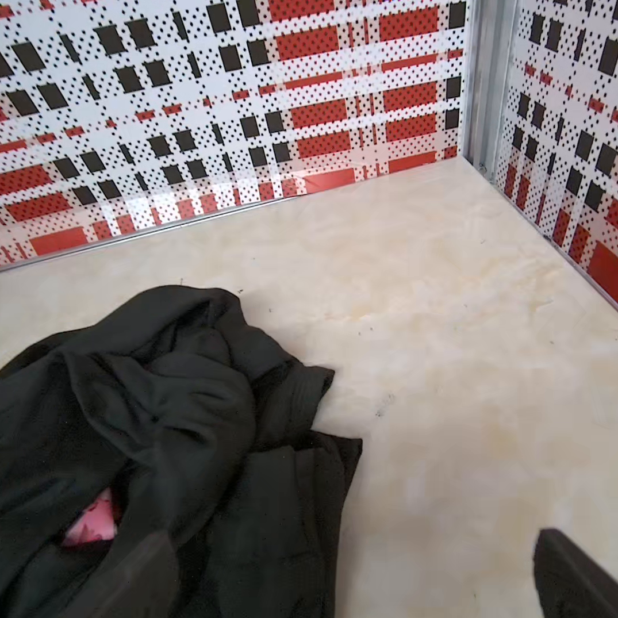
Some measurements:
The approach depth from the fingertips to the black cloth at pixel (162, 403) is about 4 inches.
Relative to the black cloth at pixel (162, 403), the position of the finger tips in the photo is lower.
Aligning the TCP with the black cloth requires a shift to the left.
